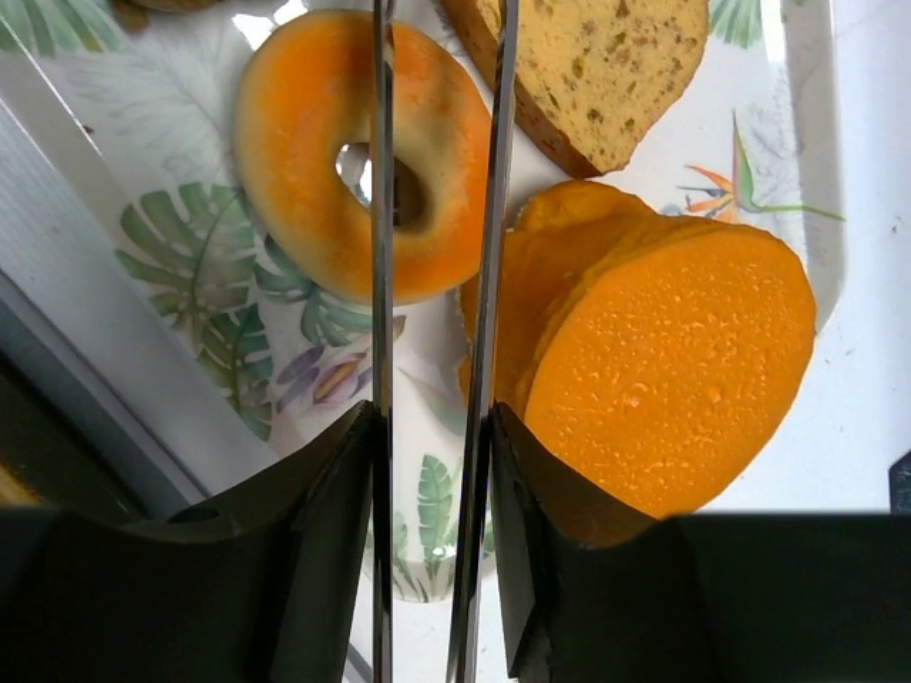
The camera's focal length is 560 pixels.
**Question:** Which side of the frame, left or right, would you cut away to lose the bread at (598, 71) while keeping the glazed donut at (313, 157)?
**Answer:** Right.

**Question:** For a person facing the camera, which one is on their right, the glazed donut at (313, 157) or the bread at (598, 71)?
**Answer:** The glazed donut.

